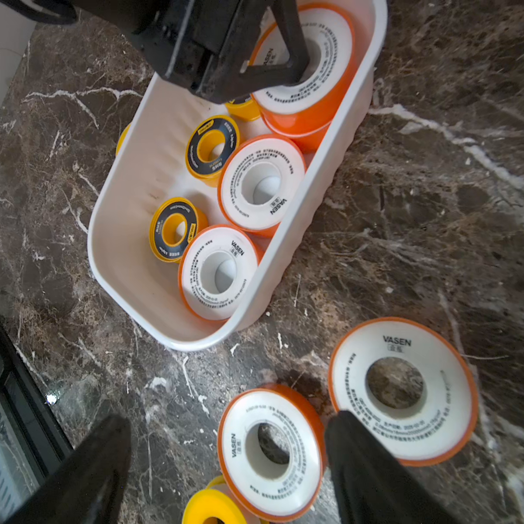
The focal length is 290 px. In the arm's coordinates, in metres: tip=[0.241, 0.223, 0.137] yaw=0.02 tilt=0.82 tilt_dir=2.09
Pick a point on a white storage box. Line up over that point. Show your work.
White storage box: at (149, 177)
Spot straight below the gripper: (312, 378)
Gap right in the image ≈ -0.131 m
Gap up in the image ≈ 0.159 m
Image right, in the arm's axes = (cos(yaw), sin(yaw)) = (cos(0.02), sin(0.02)) = (1.000, 0.020)
Image up, in the arm's axes = (-sin(yaw), cos(yaw)) = (-0.020, 1.000)
Move = gap right × image right + gap up × image up = -0.131 × (1.000, 0.020) + 0.159 × (-0.020, 1.000) = (-0.134, 0.156) m
New position = tip + move = (0.241, 0.223) + (-0.134, 0.156) = (0.107, 0.379) m
Length of the move = √((-0.134)² + 0.156²) = 0.206 m
Lined up before the move (within 0.02 m)? 0.206 ≥ 0.02, so no
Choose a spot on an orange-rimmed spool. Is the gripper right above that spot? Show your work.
Orange-rimmed spool: at (297, 108)
Spot straight below the gripper: (312, 378)
Gap right in the image ≈ 0.011 m (as if seen from straight overhead; perspective puts the point's pixel left of the landing spot)
Gap up in the image ≈ 0.161 m
Image right, in the arm's axes = (cos(yaw), sin(yaw)) = (cos(0.02), sin(0.02)) = (1.000, 0.020)
Image up, in the arm's axes = (-sin(yaw), cos(yaw)) = (-0.020, 1.000)
Move = gap right × image right + gap up × image up = 0.011 × (1.000, 0.020) + 0.161 × (-0.020, 1.000) = (0.008, 0.161) m
New position = tip + move = (0.241, 0.223) + (0.008, 0.161) = (0.249, 0.384) m
Length of the move = √(0.008² + 0.161²) = 0.161 m
Lined up (within 0.02 m)? 0.161 ≥ 0.02, so no
